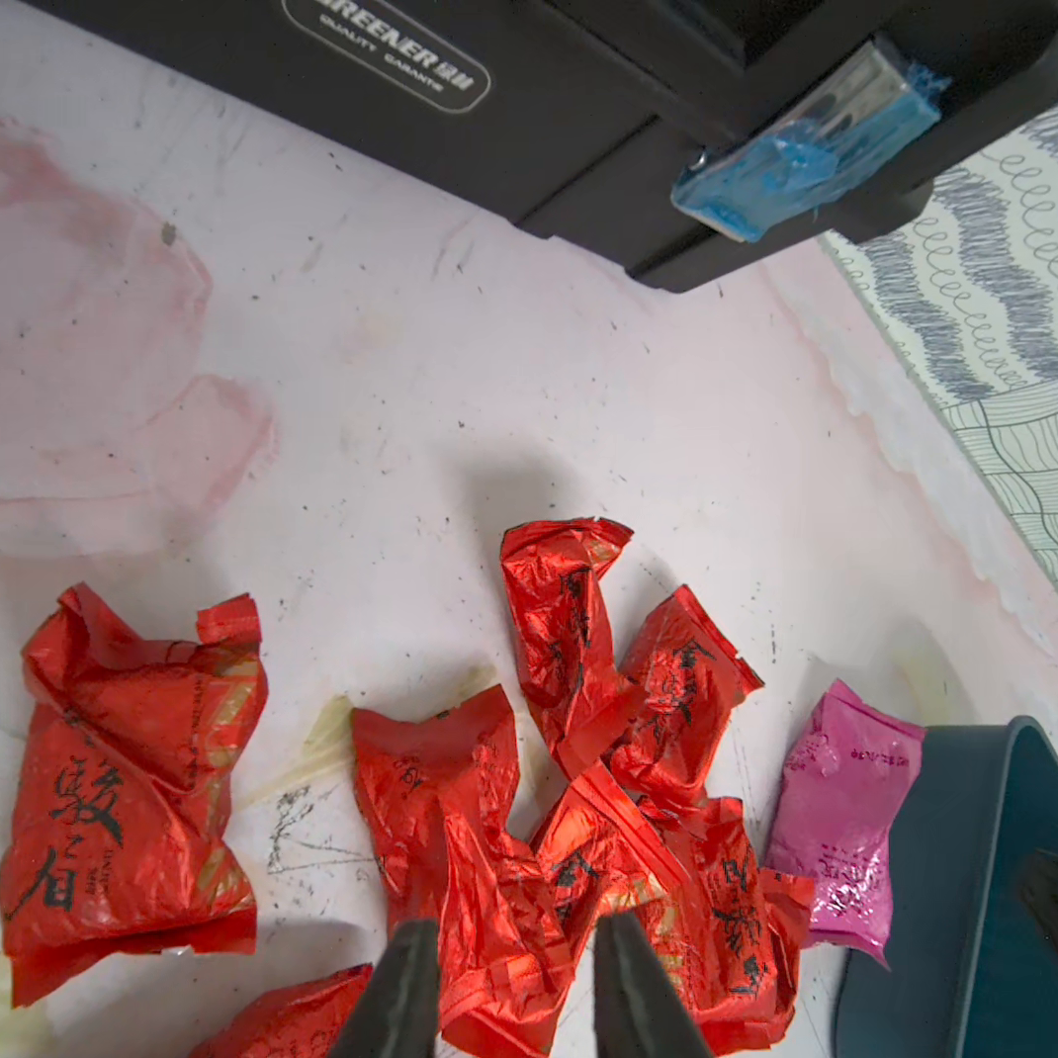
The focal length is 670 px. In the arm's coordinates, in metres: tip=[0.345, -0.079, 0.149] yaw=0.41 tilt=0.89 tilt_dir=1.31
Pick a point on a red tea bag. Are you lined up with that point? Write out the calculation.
Red tea bag: at (440, 772)
Spot straight below the gripper: (250, 829)
Error right in the image: about 0.045 m
Error up in the image: about 0.015 m
Image right, in the arm's axes = (cos(yaw), sin(yaw)) = (cos(0.41), sin(0.41)) = (0.917, 0.399)
Image up, in the arm's axes = (-sin(yaw), cos(yaw)) = (-0.399, 0.917)
Move = error right * image right + error up * image up = 0.045 * (0.917, 0.399) + 0.015 * (-0.399, 0.917) = (0.035, 0.032) m
Target = tip + move = (0.345, -0.079) + (0.035, 0.032) = (0.380, -0.047) m
Length of the move = sqrt(0.035^2 + 0.032^2) = 0.047 m
Lined up (within 0.02 m)? 0.047 >= 0.02, so no
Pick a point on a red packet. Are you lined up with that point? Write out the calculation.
Red packet: at (117, 875)
Spot straight below the gripper: (250, 829)
Error right in the image: about -0.038 m
Error up in the image: about -0.001 m
Image right, in the arm's axes = (cos(yaw), sin(yaw)) = (cos(0.41), sin(0.41)) = (0.917, 0.399)
Image up, in the arm's axes = (-sin(yaw), cos(yaw)) = (-0.399, 0.917)
Move = error right * image right + error up * image up = -0.038 * (0.917, 0.399) + (-0.001) * (-0.399, 0.917) = (-0.034, -0.016) m
Target = tip + move = (0.345, -0.079) + (-0.034, -0.016) = (0.311, -0.095) m
Length of the move = sqrt((-0.034)^2 + (-0.016)^2) = 0.038 m
Lined up (within 0.02 m)? 0.038 >= 0.02, so no
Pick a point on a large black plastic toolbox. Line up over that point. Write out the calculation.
Large black plastic toolbox: at (552, 109)
Spot straight below the gripper: (250, 829)
Error right in the image: about 0.056 m
Error up in the image: about 0.204 m
Image right, in the arm's axes = (cos(yaw), sin(yaw)) = (cos(0.41), sin(0.41)) = (0.917, 0.399)
Image up, in the arm's axes = (-sin(yaw), cos(yaw)) = (-0.399, 0.917)
Move = error right * image right + error up * image up = 0.056 * (0.917, 0.399) + 0.204 * (-0.399, 0.917) = (-0.030, 0.209) m
Target = tip + move = (0.345, -0.079) + (-0.030, 0.209) = (0.315, 0.130) m
Length of the move = sqrt((-0.030)^2 + 0.209^2) = 0.211 m
Lined up already (within 0.02 m)? 0.211 >= 0.02, so no
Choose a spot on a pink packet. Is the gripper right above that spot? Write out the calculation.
Pink packet: at (855, 759)
Spot straight below the gripper: (250, 829)
Error right in the image: about 0.289 m
Error up in the image: about 0.007 m
Image right, in the arm's axes = (cos(yaw), sin(yaw)) = (cos(0.41), sin(0.41)) = (0.917, 0.399)
Image up, in the arm's axes = (-sin(yaw), cos(yaw)) = (-0.399, 0.917)
Move = error right * image right + error up * image up = 0.289 * (0.917, 0.399) + 0.007 * (-0.399, 0.917) = (0.262, 0.122) m
Target = tip + move = (0.345, -0.079) + (0.262, 0.122) = (0.607, 0.043) m
Length of the move = sqrt(0.262^2 + 0.122^2) = 0.289 m
Lined up (within 0.02 m)? 0.289 >= 0.02, so no
